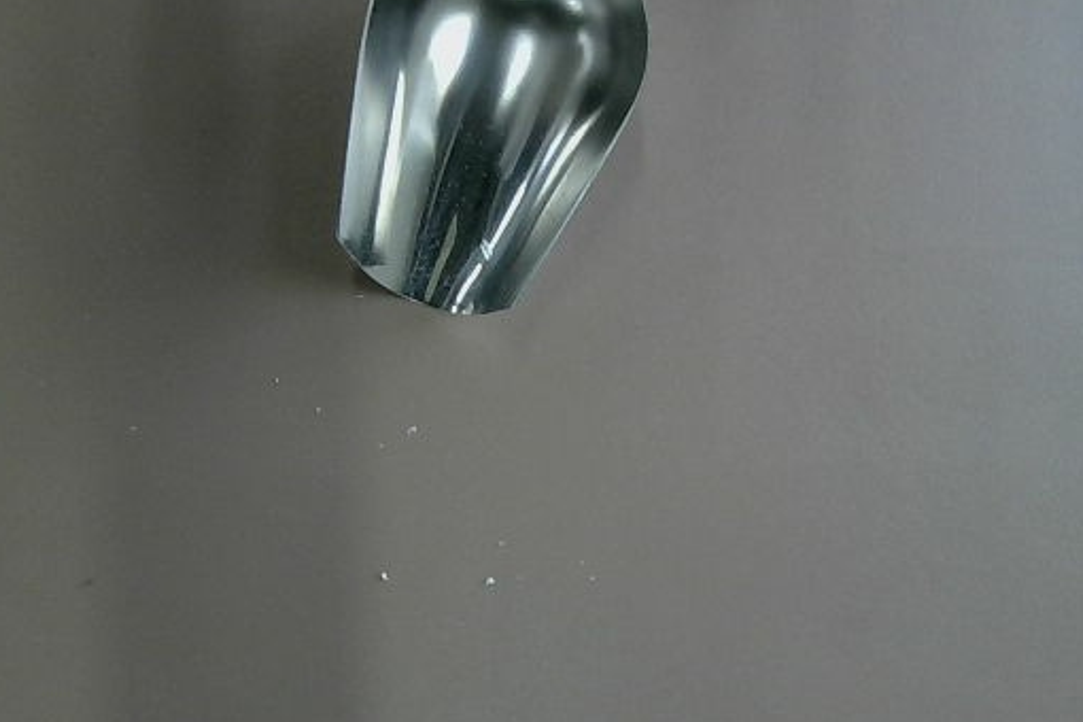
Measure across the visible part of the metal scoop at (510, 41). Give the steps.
Actual span ≈ 9.6 cm
Edges: (365, 21), (647, 61)
Span in the image = √((647 − 365)² + (61 − 21)²) = 285 px
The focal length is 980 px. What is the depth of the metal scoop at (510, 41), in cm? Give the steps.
Depth = focal length × actual span ÷ span in the image = 980 × 9.6 ÷ 285 = 33.0 cm
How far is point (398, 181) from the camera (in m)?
0.347
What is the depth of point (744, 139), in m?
0.381
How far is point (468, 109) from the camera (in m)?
0.349
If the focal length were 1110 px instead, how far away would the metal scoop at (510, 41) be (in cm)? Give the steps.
Depth = focal length × actual span ÷ span in the image = 1110 × 9.6 ÷ 285 = 37.4 cm
